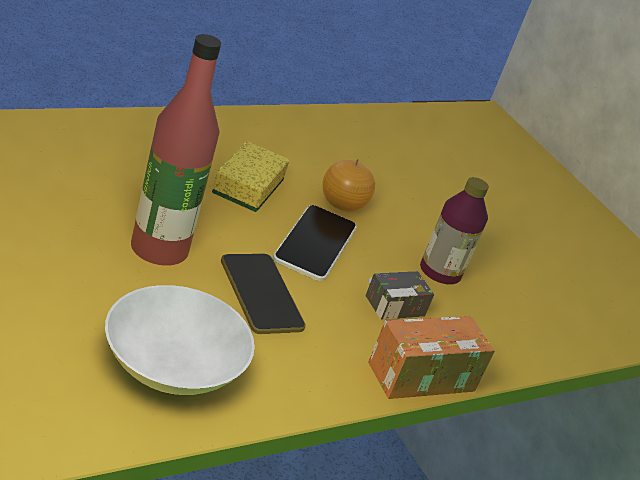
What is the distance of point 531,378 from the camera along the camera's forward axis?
1378mm

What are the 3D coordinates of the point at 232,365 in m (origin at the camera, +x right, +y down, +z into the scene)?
(-0.099, 0.142, 1.212)

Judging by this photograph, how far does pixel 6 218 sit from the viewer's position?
1.348 meters

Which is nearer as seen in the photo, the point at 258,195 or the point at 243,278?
the point at 243,278

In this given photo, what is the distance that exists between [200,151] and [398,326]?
314 mm

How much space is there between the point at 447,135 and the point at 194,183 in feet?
2.254

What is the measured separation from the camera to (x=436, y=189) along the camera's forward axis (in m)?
1.699

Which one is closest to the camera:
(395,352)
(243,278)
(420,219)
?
(395,352)

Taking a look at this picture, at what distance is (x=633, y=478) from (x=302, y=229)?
760mm

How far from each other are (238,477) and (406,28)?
253.9cm

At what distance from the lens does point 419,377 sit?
1.265m

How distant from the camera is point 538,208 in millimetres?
1740

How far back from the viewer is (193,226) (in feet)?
4.423

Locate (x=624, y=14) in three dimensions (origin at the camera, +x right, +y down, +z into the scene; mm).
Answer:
(496, -367, 1740)

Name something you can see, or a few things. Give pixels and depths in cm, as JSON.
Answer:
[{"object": "bowl", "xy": [179, 339], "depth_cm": 124.9}, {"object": "bottle", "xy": [456, 234], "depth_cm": 144.8}]

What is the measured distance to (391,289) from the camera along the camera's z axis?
138.1 cm

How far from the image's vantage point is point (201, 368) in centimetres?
122.0

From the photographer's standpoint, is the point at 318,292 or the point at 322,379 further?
the point at 318,292
